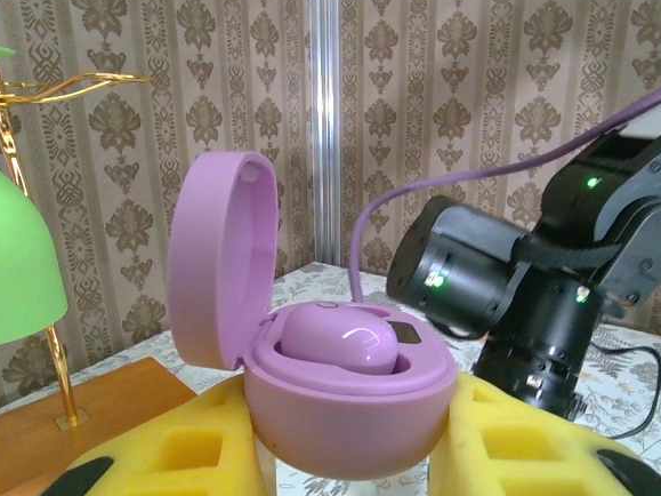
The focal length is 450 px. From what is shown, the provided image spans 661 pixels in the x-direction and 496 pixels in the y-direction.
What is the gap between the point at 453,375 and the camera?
0.079m

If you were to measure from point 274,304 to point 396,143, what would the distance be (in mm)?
374

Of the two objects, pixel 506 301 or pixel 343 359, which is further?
pixel 506 301

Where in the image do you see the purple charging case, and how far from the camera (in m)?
(354, 405), 0.070 m

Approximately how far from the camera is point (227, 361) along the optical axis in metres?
0.080

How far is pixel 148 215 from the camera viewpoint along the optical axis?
24.69 inches

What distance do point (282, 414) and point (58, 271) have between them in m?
0.297

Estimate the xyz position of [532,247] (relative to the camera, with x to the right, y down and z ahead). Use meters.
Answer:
(0.109, 0.000, 0.236)

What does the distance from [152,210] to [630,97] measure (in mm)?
697

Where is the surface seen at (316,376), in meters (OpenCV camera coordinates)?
(-0.002, 0.021, 0.073)

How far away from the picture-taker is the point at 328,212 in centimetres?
93.7

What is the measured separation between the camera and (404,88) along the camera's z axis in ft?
2.618

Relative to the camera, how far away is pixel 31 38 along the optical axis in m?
0.478

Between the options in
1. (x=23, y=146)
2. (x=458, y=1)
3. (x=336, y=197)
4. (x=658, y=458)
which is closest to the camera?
(x=658, y=458)

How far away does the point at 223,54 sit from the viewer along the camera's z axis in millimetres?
684

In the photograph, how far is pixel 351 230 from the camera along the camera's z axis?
94.1 cm

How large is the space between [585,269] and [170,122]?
1.872 ft

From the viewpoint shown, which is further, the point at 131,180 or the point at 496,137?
the point at 496,137
